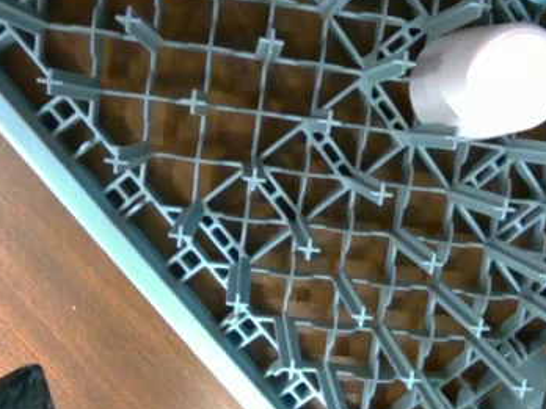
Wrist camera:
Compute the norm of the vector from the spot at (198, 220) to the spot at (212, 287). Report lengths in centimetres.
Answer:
5.7 centimeters
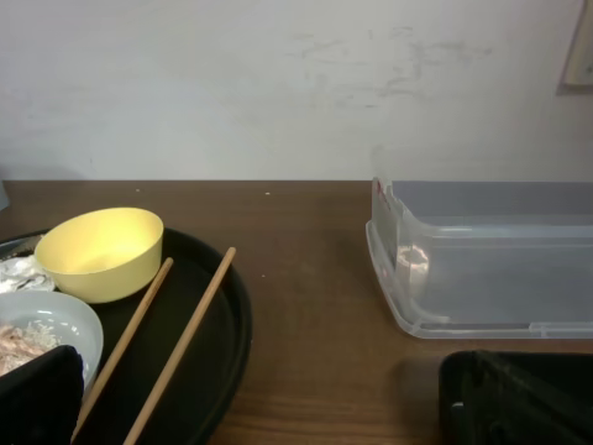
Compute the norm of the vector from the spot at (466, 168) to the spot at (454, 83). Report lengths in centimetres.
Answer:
15.6 centimeters
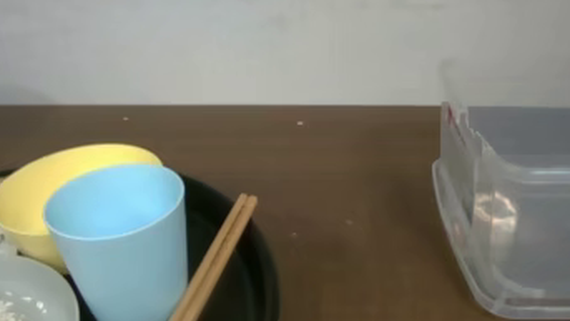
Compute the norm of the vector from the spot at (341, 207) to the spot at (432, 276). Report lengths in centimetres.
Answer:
10.5 centimeters
